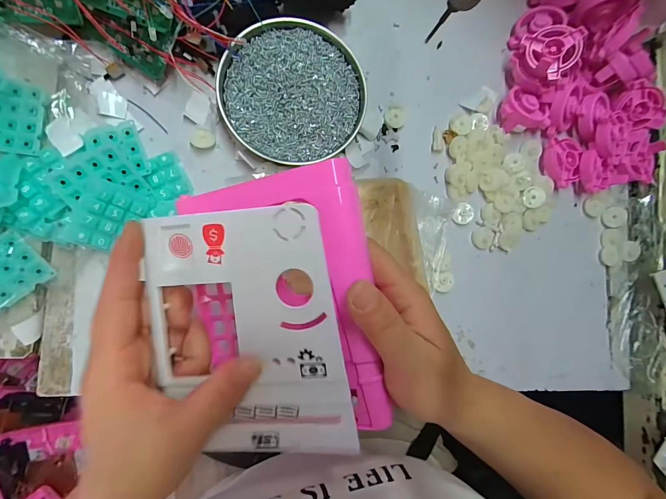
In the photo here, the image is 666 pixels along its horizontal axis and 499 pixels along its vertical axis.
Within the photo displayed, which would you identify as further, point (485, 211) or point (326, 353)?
point (485, 211)

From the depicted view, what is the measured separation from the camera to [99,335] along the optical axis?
0.170 m

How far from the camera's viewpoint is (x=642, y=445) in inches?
15.45

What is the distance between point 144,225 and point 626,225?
0.495 meters

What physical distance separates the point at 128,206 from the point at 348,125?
21.2 cm

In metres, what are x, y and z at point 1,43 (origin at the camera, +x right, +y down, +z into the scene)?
(-0.279, -0.174, 0.279)

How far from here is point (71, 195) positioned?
0.273 m

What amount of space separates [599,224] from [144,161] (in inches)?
19.26

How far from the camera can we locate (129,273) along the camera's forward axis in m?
0.186

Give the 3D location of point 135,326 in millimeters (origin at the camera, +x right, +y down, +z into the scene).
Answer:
(-112, 43, 187)

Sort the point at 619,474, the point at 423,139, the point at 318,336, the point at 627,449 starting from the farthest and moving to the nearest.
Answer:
1. the point at 627,449
2. the point at 423,139
3. the point at 619,474
4. the point at 318,336

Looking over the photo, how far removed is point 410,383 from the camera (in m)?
0.187

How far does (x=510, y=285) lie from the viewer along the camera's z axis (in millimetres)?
358

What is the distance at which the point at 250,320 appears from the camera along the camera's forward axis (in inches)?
7.35

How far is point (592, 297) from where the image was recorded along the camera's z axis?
0.378 meters

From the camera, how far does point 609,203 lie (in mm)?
382

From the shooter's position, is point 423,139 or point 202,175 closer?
point 202,175

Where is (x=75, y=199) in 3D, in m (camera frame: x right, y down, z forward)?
(-0.212, -0.041, 0.273)

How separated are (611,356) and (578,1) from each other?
38.8 cm

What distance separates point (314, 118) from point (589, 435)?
14.42 inches

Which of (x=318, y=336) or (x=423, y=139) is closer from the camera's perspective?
(x=318, y=336)

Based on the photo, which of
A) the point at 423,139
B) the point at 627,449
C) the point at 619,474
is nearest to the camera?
the point at 619,474

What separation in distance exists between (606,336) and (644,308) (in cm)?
5.4
